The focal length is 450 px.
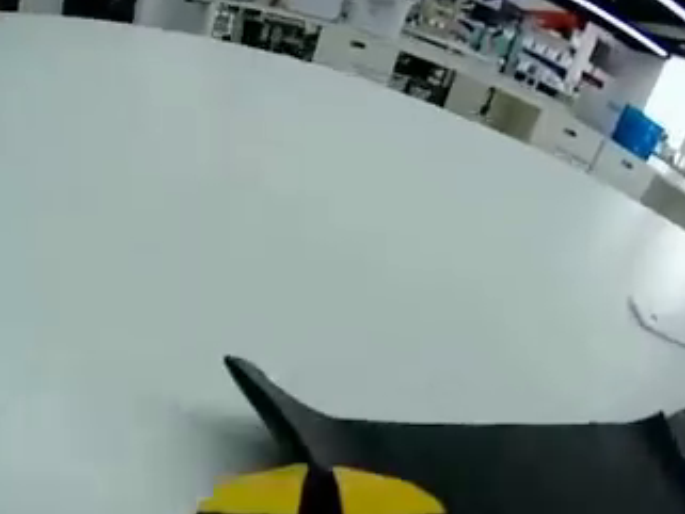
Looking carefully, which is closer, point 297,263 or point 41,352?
point 41,352

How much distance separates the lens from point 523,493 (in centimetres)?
19.5

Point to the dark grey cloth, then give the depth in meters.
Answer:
(513, 495), 0.194 meters

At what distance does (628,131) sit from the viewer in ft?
7.24

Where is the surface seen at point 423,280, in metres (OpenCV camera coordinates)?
(0.062, 0.017, 0.339)

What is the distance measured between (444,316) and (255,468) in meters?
0.18

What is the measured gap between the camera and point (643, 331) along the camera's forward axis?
0.39 meters

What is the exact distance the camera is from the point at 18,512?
0.12 metres

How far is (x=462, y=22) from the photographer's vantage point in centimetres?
564.1

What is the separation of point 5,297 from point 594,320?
1.520ft

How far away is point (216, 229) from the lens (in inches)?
12.56

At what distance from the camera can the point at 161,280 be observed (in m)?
0.26

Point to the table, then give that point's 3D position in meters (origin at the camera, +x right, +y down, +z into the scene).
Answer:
[43,207], at (-0.217, -0.039, 0.275)

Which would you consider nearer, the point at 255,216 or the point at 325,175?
the point at 255,216

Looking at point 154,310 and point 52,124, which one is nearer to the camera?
point 154,310

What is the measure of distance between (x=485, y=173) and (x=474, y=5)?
20.589 ft

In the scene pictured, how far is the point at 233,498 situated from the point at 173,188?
308 millimetres

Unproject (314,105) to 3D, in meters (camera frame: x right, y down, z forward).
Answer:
(-0.040, -0.228, 0.651)

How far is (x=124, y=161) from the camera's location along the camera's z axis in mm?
368
